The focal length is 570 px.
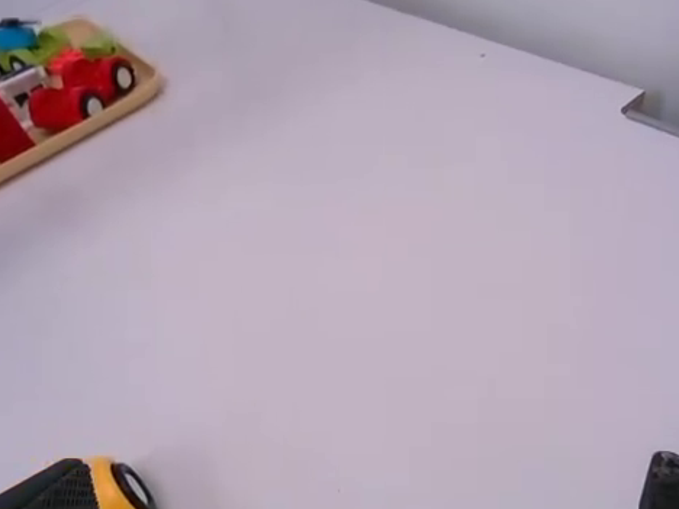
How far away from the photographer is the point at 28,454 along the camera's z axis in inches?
11.07

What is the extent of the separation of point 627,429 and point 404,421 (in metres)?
0.090

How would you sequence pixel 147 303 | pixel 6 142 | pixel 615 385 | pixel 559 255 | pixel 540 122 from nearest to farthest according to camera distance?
pixel 615 385 → pixel 559 255 → pixel 147 303 → pixel 540 122 → pixel 6 142

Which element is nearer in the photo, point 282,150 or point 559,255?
point 559,255

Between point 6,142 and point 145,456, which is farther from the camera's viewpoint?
point 6,142

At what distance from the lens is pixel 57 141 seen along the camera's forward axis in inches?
18.89

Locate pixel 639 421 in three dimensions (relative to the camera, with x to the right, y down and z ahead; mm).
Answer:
(120, 67, 219)

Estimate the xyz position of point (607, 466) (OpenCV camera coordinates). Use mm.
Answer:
(103, 81, 210)

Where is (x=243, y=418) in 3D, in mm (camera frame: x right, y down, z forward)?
(-45, 77, 266)

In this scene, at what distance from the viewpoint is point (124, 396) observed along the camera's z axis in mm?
291

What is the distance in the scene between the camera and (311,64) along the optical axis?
1.617ft

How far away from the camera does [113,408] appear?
11.37 inches

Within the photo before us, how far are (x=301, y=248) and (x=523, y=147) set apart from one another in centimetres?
15.1

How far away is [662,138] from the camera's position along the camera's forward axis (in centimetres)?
32.9

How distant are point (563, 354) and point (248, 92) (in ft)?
1.131

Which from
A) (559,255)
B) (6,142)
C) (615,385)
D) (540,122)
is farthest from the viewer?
(6,142)

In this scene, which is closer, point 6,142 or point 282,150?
point 282,150

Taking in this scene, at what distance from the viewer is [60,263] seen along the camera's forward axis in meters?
0.383

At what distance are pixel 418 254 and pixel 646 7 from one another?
225 millimetres

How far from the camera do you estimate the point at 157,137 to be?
0.469 m

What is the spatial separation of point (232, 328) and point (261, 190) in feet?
0.374

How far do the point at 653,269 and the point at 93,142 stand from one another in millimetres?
430

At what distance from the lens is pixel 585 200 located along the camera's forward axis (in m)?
0.308
